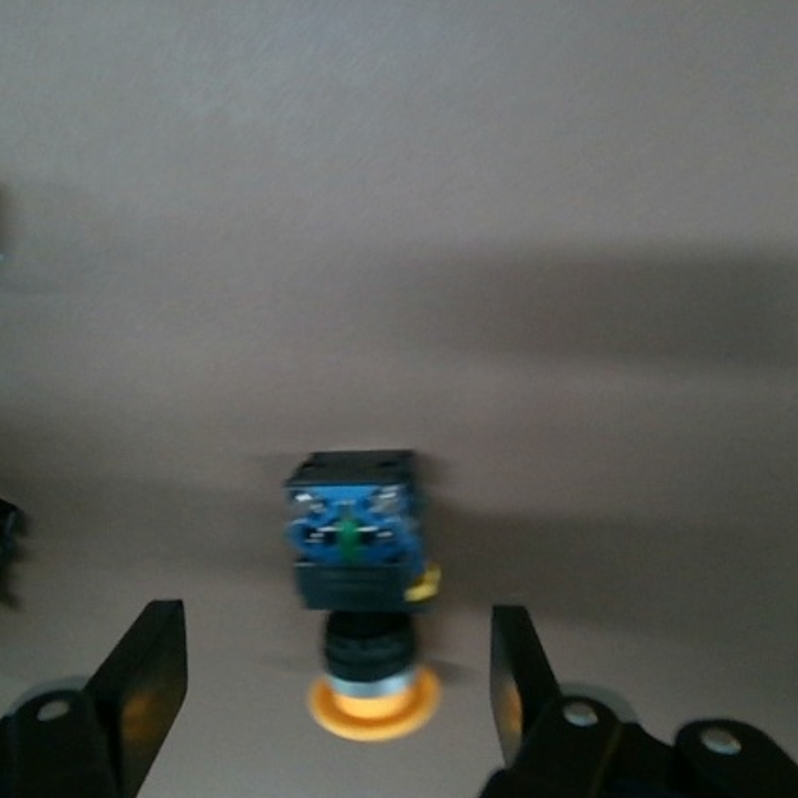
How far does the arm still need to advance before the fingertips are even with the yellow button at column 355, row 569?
Estimated 33 millimetres.

